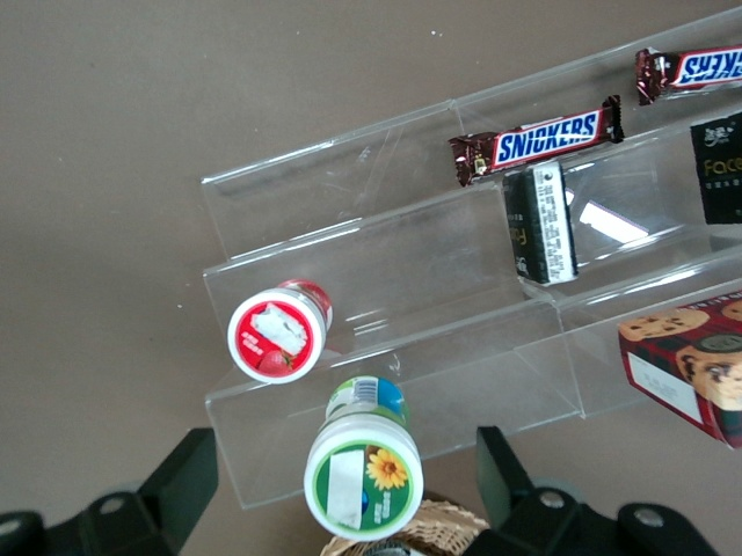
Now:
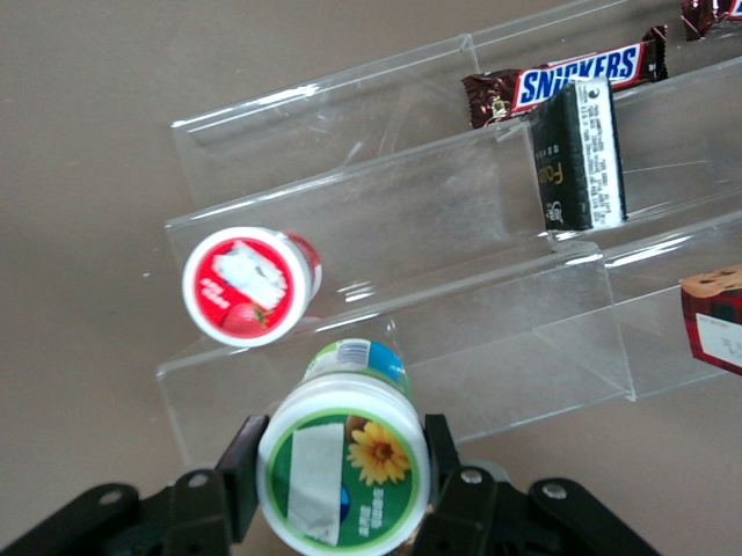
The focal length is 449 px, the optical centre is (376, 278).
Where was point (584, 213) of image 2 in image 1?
[543, 271]
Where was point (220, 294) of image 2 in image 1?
[256, 344]
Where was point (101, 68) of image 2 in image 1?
[139, 131]
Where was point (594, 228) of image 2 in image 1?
[550, 282]
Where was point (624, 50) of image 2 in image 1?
[585, 116]
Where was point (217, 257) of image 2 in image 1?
[253, 316]
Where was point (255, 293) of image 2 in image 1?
[283, 343]
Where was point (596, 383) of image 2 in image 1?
[553, 405]
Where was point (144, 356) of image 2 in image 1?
[179, 376]
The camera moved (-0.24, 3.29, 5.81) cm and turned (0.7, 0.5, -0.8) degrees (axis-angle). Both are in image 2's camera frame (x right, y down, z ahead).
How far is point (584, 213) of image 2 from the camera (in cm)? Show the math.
Same point in image 1: (543, 271)
Lens distortion: small
Without the rotation = (543, 271) rotated by (-0.7, -0.5, 0.8) degrees = (539, 279)
Disparity in y = 279 - 213 = 66 px
Pixels from centre = 279 - 278 = 1 px
Depth = (focal length * move down - pixels from centre * move ahead) / disparity = (449 * 3.29 - 1 * 5.81) / 66 = (1477.21 - 5.81) / 66 = 1471.4 / 66 = 22.3 cm
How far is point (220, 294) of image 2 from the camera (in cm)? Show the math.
Same point in image 1: (256, 344)
Lens distortion: small
Without the rotation = (256, 344) rotated by (-0.7, -0.5, 0.8) degrees = (251, 348)
Disparity in y = 348 - 294 = 54 px
Pixels from centre = 348 - 278 = 70 px
Depth = (focal length * move down - pixels from centre * move ahead) / disparity = (449 * 3.29 - 70 * 5.81) / 54 = (1477.21 - 406.7) / 54 = 1070.51 / 54 = 19.8 cm
